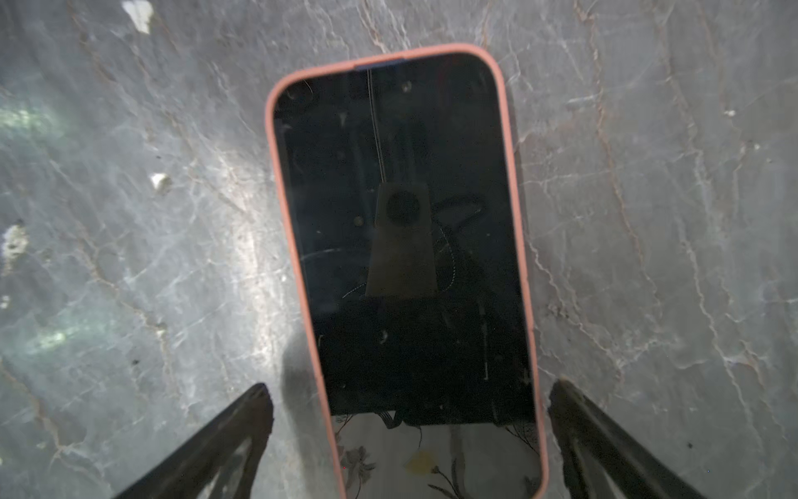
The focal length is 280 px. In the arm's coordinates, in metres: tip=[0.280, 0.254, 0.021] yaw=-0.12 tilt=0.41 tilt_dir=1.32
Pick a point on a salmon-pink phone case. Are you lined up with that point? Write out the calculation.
Salmon-pink phone case: at (503, 92)
Where the gripper would land: (405, 395)
Offset right in the picture: about 0.030 m
Offset up in the picture: about 0.093 m
Picture right, in the arm's axes = (cos(yaw), sin(yaw)) = (cos(-0.12), sin(-0.12)) = (0.993, -0.120)
Picture up, in the arm's axes = (-sin(yaw), cos(yaw)) = (0.120, 0.993)
Move = offset right * picture right + offset up * picture up = 0.030 * (0.993, -0.120) + 0.093 * (0.120, 0.993) = (0.041, 0.089) m
New position = tip + move = (0.280, 0.254) + (0.041, 0.089) = (0.321, 0.343) m
Length of the move = sqrt(0.041^2 + 0.089^2) = 0.098 m
Lined up (within 0.02 m)? 0.098 >= 0.02, so no
